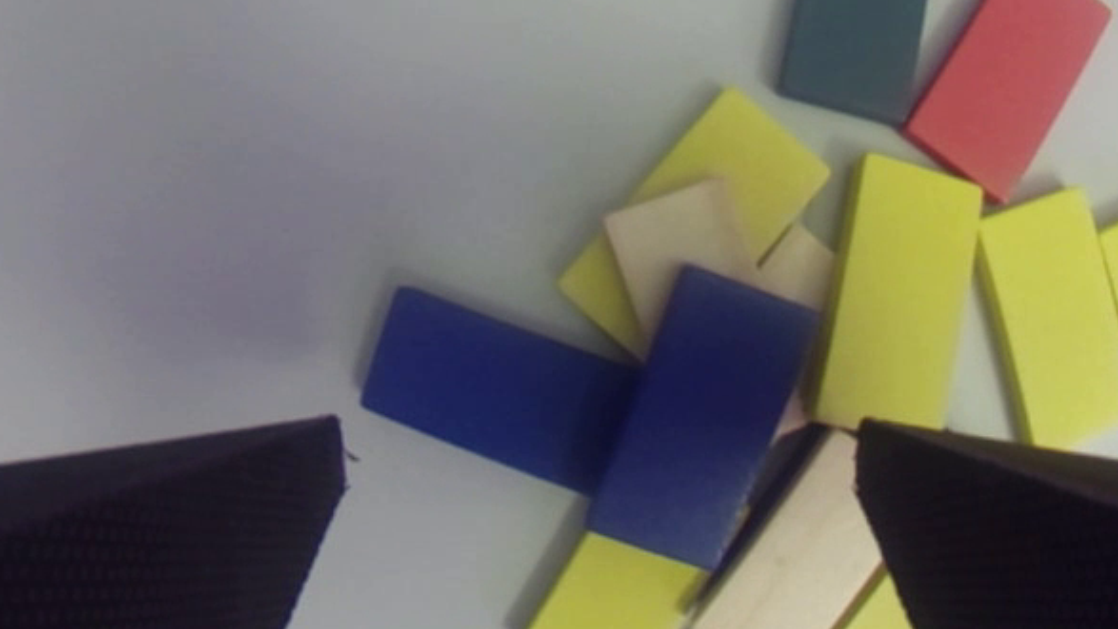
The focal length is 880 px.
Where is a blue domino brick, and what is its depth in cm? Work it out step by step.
Position in the image: (469, 380)
Endpoints: (474, 452), (519, 328)
Size in pixels = √((519 - 474)² + (452 - 328)²) = 132 px
Real size ≈ 2.1 cm
Distance from the camera = focal length × real size / size in pixels = 880 × 2.1 / 132 = 14.0 cm
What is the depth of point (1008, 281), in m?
0.13
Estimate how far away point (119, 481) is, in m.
0.06
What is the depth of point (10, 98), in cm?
15.0
